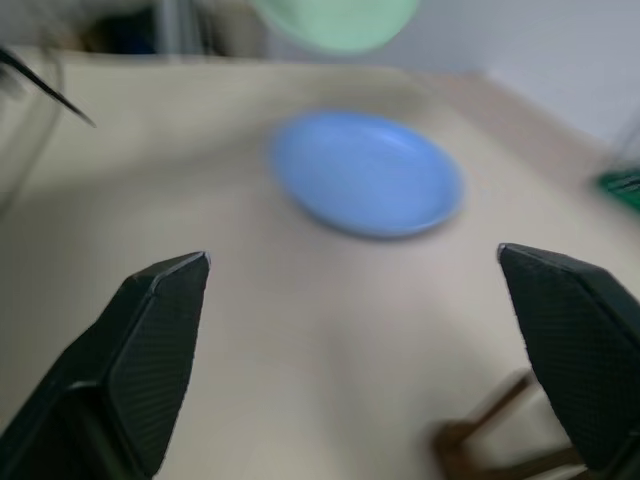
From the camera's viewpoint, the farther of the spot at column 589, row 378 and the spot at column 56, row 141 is the spot at column 56, row 141.
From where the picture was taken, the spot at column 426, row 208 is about 37 cm away.
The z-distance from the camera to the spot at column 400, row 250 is 34 cm.
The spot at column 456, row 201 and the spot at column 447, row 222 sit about 2 cm from each other.
